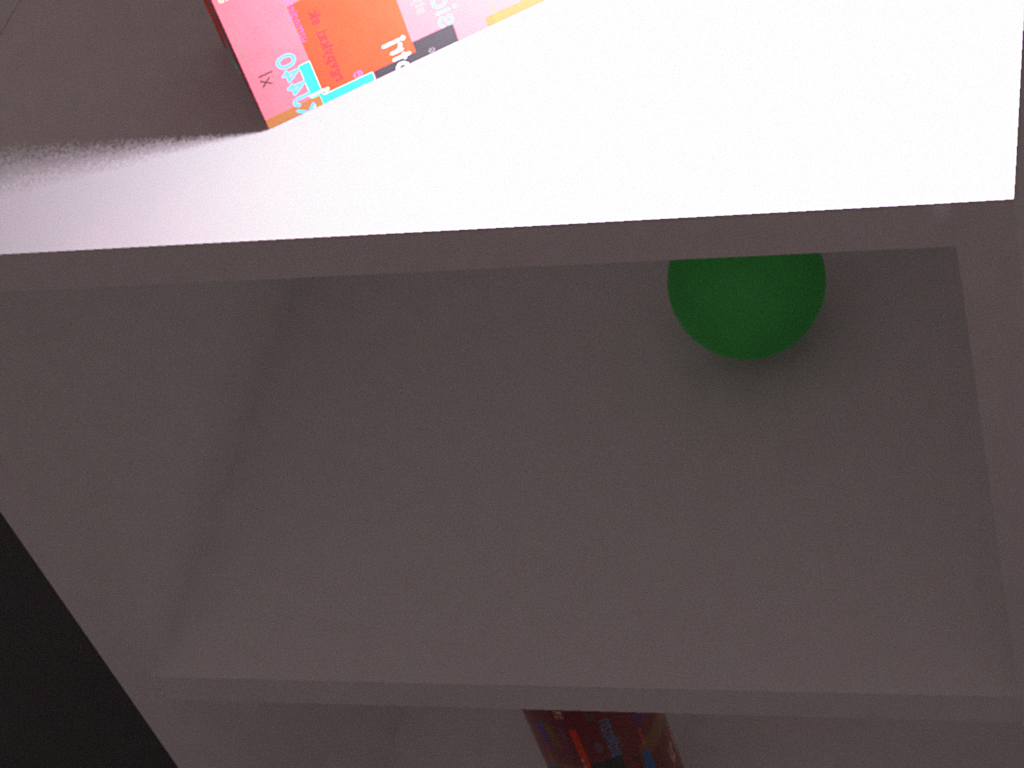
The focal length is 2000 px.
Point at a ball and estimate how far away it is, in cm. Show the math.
Location: (747, 301)
Endpoints: (673, 311), (822, 304)
Size in the image = sqrt((822 - 673)**2 + (311 - 304)**2) = 149 px
True size ~ 5.2 cm
Depth = focal length * true size / size in the image = 2000 * 5.2 / 149 = 69.8 cm
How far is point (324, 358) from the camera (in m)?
0.789
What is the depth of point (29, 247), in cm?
54.3
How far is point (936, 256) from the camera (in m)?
0.740
